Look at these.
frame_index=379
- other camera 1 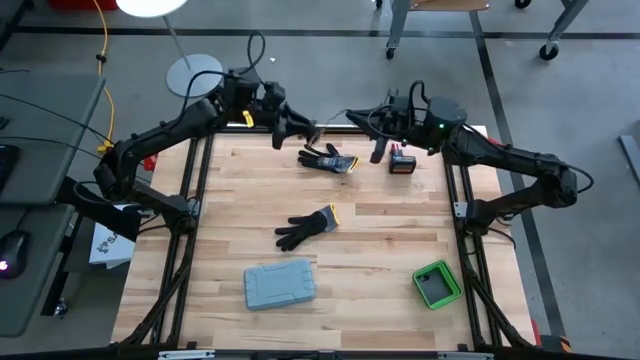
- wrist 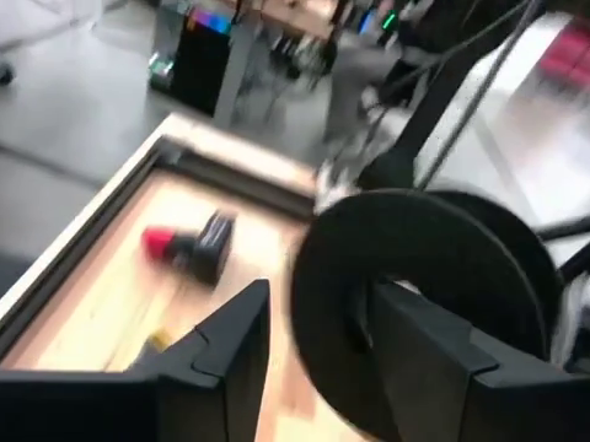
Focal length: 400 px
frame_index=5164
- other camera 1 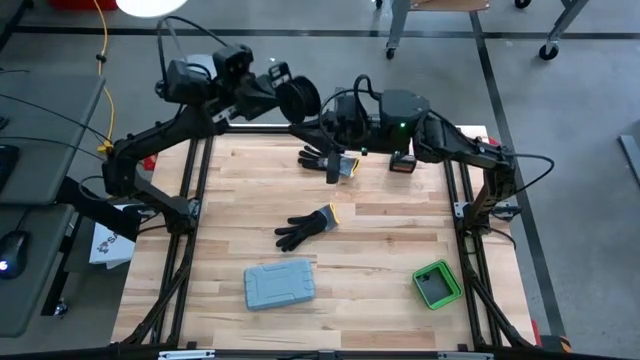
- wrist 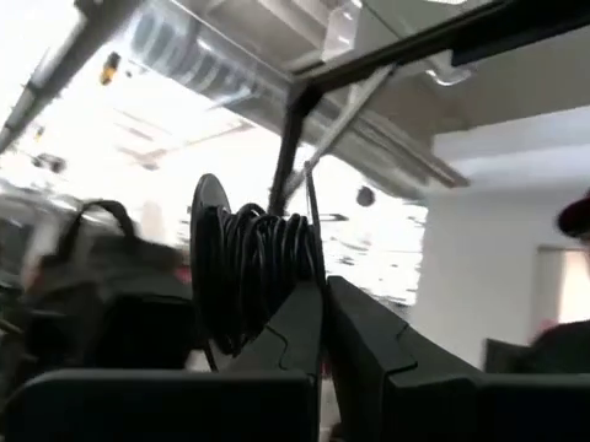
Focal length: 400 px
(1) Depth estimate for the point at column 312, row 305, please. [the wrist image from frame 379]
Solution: About 11.1 centimeters.
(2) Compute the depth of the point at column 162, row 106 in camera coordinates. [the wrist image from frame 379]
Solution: About 228.0 centimeters.
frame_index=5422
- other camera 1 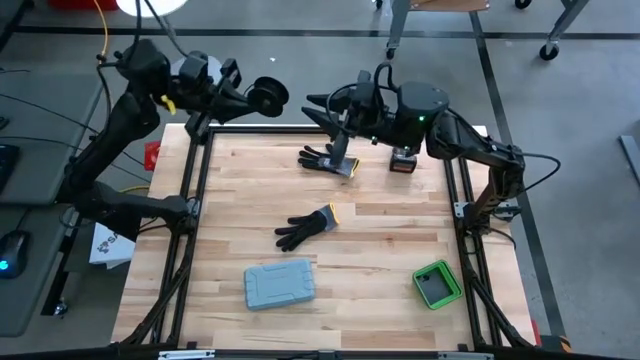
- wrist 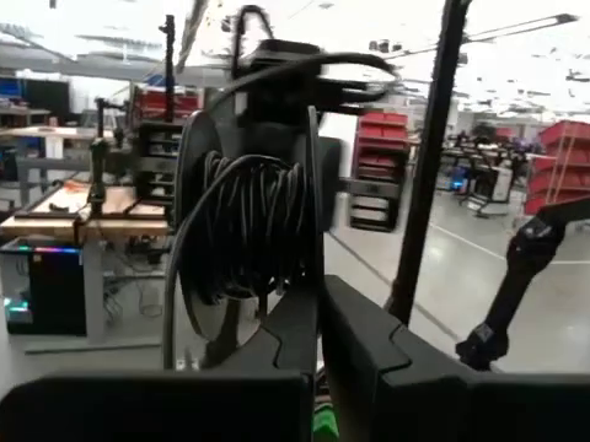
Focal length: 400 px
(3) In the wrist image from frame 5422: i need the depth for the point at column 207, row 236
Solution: About 11.7 centimeters.
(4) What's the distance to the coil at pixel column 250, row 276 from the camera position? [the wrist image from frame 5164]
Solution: About 11.2 centimeters.
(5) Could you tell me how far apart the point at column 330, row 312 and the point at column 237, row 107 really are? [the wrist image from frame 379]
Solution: About 257.5 centimeters.
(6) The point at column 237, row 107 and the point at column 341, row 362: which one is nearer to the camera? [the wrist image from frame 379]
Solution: The point at column 341, row 362.
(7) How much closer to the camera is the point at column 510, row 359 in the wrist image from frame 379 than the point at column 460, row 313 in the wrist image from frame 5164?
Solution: 346.5 centimeters.
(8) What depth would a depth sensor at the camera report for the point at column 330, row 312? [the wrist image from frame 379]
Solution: About 10.9 centimeters.
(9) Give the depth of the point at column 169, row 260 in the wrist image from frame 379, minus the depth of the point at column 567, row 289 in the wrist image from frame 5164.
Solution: -252.0 centimeters.
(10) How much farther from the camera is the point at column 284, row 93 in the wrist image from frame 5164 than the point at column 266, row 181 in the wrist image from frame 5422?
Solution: 279.4 centimeters.
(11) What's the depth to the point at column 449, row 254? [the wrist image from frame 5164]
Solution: About 369.7 centimeters.
